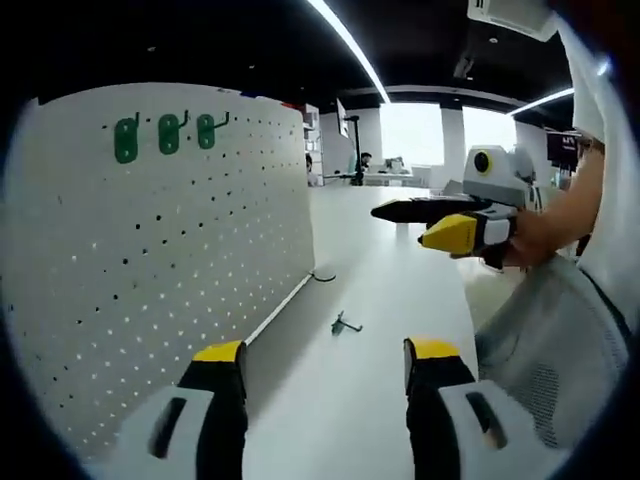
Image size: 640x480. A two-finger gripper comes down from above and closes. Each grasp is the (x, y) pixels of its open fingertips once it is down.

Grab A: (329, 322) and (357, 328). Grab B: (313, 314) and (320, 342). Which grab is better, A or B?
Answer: A

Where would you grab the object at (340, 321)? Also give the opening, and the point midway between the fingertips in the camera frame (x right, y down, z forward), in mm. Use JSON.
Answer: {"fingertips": [[330, 316], [352, 335]], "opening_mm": 58, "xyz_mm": [30, 134, 331]}

